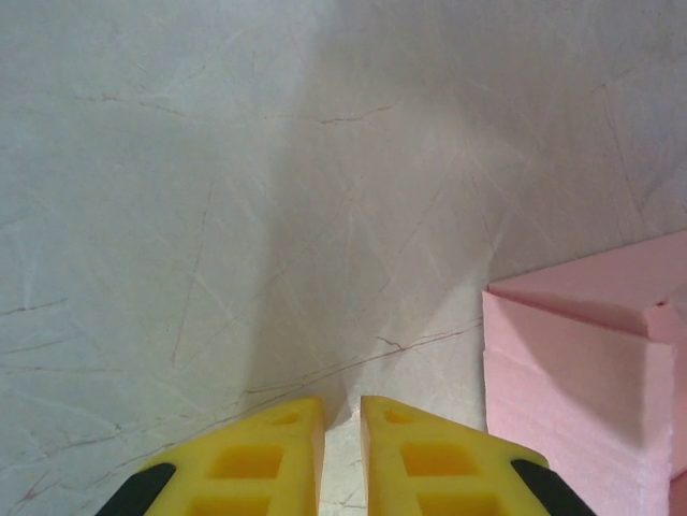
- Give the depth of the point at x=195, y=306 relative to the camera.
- 7.9 centimetres.
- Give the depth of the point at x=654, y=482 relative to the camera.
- 7.4 centimetres.
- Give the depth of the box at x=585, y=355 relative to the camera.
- 7.9 centimetres.
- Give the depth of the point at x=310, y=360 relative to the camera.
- 9.1 centimetres.
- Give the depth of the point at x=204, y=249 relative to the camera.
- 7.8 centimetres.
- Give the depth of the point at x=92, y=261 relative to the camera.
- 7.0 centimetres.
